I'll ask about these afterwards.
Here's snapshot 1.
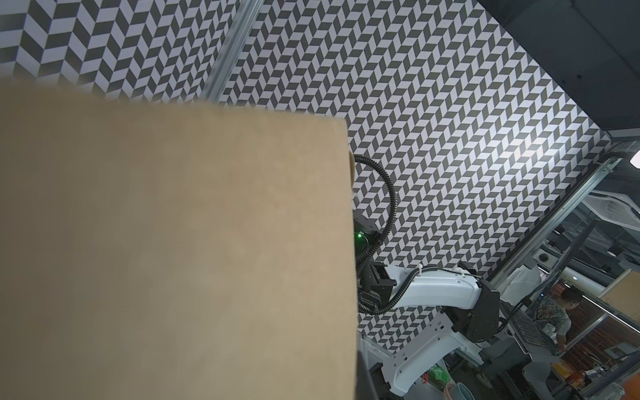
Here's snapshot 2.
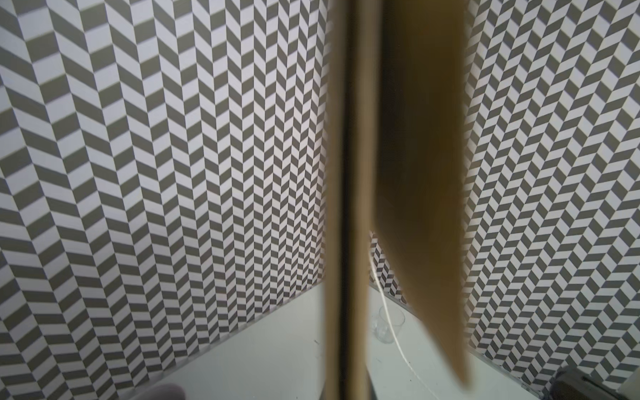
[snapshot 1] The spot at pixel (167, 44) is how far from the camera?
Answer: approx. 520 mm
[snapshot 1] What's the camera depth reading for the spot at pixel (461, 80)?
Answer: approx. 667 mm
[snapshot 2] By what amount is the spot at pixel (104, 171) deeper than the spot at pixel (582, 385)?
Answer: approx. 255 mm
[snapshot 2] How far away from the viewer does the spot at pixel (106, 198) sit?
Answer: approx. 393 mm
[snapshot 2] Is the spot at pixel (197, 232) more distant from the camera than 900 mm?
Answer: no
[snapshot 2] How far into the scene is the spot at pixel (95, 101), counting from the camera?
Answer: approx. 351 mm
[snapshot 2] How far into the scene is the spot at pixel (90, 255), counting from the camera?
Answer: approx. 404 mm
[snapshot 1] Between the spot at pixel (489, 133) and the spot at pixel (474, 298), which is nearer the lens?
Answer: the spot at pixel (474, 298)
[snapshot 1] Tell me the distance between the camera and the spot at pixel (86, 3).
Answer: approx. 381 mm
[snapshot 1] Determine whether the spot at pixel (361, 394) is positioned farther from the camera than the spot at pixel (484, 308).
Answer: no
